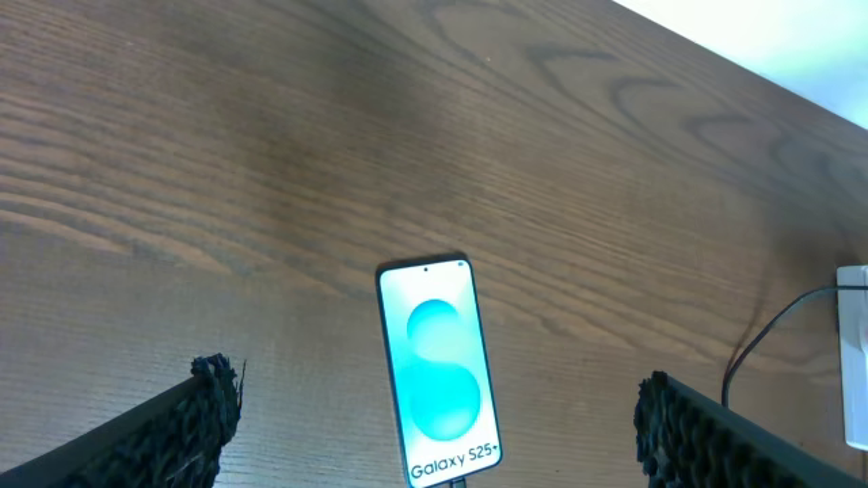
Q1. What is the remaining forward travel for the fingers to reach the phone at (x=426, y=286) in inches? Leave out the unit.
A1. 8.2

Q2. Need the left-right offset of the phone wrt the fingertips. [inches] Leave out the unit. Positive means right.
A2. -0.3

